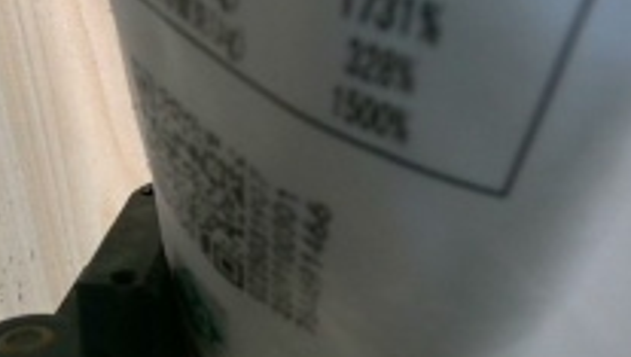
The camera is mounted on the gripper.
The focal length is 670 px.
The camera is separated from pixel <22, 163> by 7.5in.
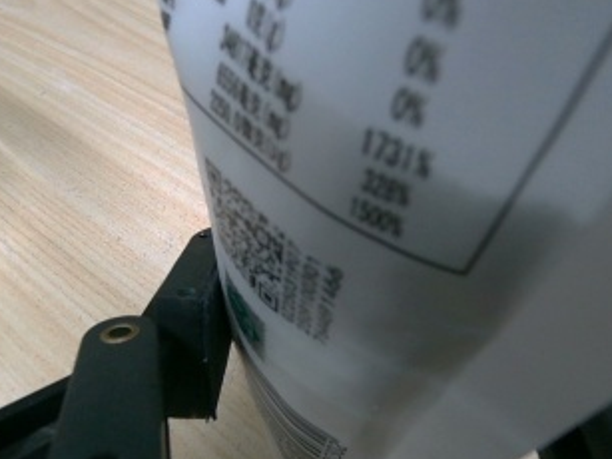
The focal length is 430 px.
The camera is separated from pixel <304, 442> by 3.3in.
